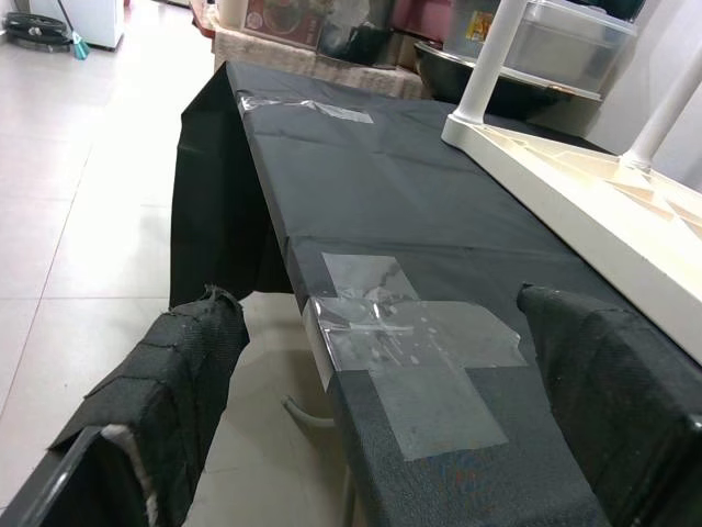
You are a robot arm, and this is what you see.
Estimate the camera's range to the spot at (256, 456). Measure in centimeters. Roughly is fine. Around 88 cm.
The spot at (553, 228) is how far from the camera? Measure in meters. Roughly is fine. Looks like 0.47 m.
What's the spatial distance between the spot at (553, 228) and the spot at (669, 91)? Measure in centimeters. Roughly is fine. Best guess: 40 cm.
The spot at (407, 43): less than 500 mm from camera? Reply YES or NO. NO
